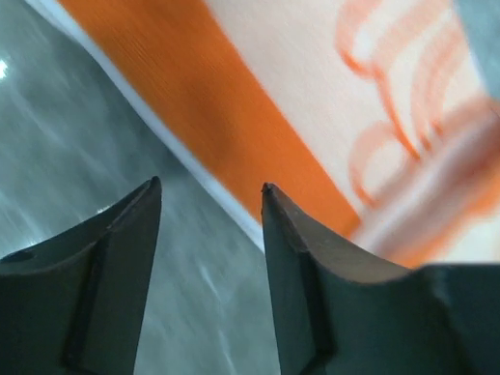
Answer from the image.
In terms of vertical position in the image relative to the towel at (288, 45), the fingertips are further down.
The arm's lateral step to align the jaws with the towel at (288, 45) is 3.5 cm to the right.
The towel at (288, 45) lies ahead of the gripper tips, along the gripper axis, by 7.4 cm.
